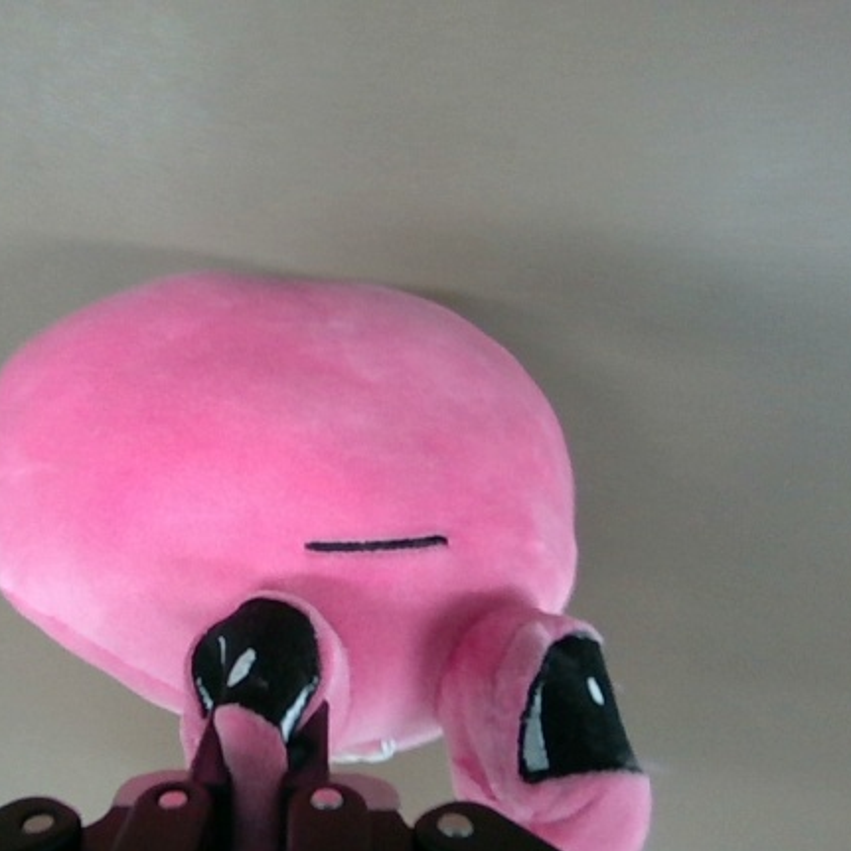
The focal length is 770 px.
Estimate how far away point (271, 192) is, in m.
0.32
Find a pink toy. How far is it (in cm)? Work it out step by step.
Location: (273, 498)
Opposite edges: (78, 653), (572, 531)
Apparent size = √((572 − 78)² + (653 − 531)²) = 509 px
Physical size ≈ 15.9 cm
Depth = focal length × physical size / apparent size = 770 × 15.9 / 509 = 24.1 cm
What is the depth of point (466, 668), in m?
0.18
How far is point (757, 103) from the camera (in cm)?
30.5
